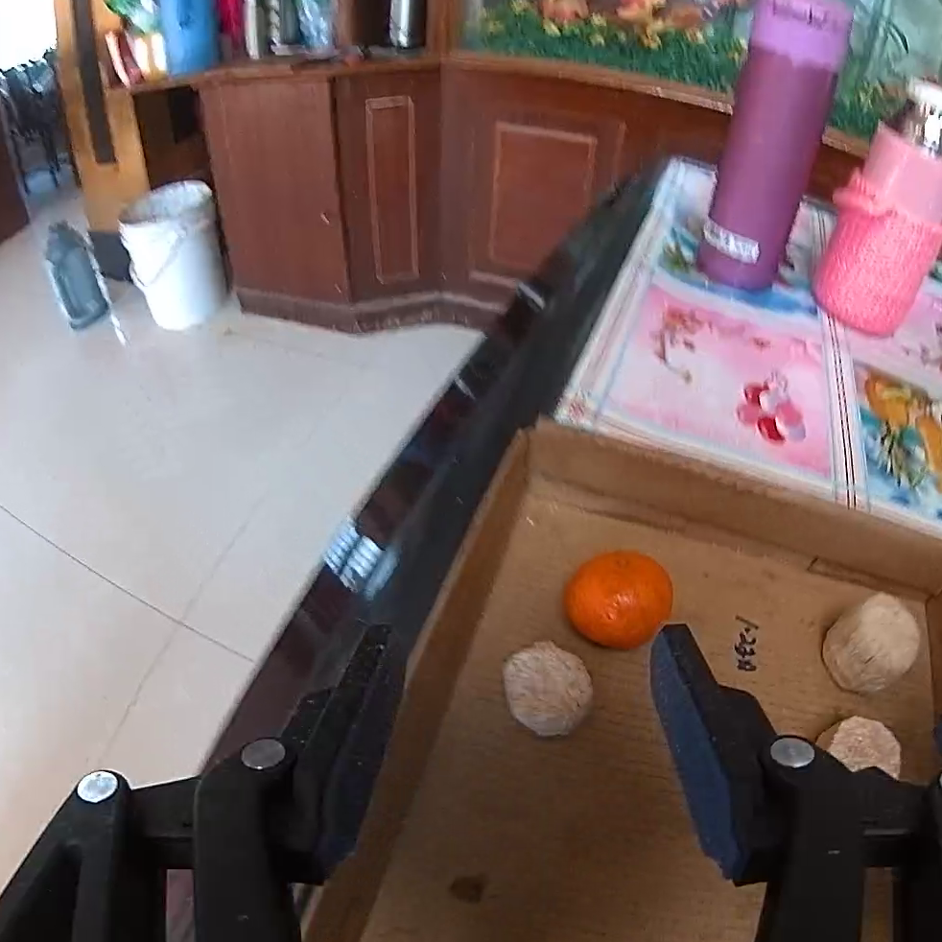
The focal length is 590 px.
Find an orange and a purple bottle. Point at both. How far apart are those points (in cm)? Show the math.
Orange: pixel (619, 597), depth: about 18.6 cm
Purple bottle: pixel (800, 34), depth: about 24.4 cm
Gap across the image: about 32.8 cm
Depth gap = 24.4 - 18.6 = 5.8 cm
Straight-line distance = sqrt(gap across the image^2 + depth gap^2) = sqrt(32.8^2 + 5.8^2) = 33.3 cm
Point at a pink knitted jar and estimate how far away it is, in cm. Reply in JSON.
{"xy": [875, 263], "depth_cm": 33.0}
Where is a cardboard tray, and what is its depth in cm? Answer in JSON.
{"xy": [529, 912], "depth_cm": 14.1}
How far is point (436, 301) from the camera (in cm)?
153.0
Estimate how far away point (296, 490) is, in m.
1.180
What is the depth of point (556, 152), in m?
1.153
